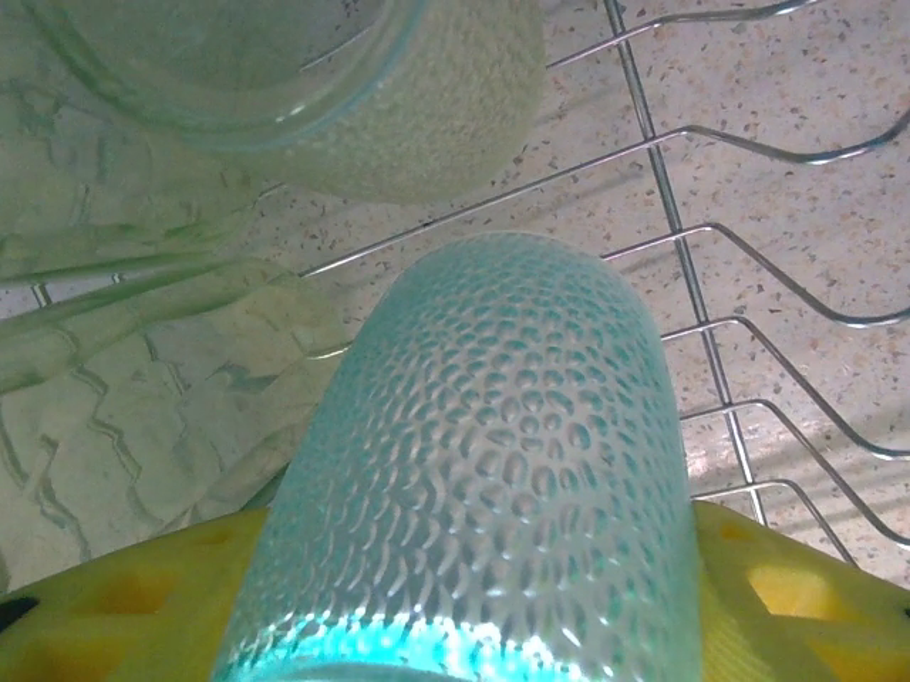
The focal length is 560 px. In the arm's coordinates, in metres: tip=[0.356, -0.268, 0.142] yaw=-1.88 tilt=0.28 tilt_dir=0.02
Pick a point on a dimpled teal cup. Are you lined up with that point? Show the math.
Dimpled teal cup: at (484, 455)
Where the gripper would land: (495, 360)
Offset right in the image ≈ 0.005 m
Offset up in the image ≈ 0.026 m (as if seen from straight overhead; perspective puts the point's pixel below the landing spot)
Image right, in the arm's axes = (cos(yaw), sin(yaw)) = (cos(-1.88), sin(-1.88)) = (-0.304, -0.953)
Image up, in the arm's axes = (-sin(yaw), cos(yaw)) = (0.953, -0.304)
Move = offset right * image right + offset up * image up = 0.005 * (-0.304, -0.953) + 0.026 * (0.953, -0.304) = (0.023, -0.013) m
Target = tip + move = (0.356, -0.268) + (0.023, -0.013) = (0.379, -0.281) m
Length of the move = sqrt(0.023^2 + (-0.013)^2) = 0.026 m
Lined up (within 0.02 m)? 0.026 >= 0.02, so no
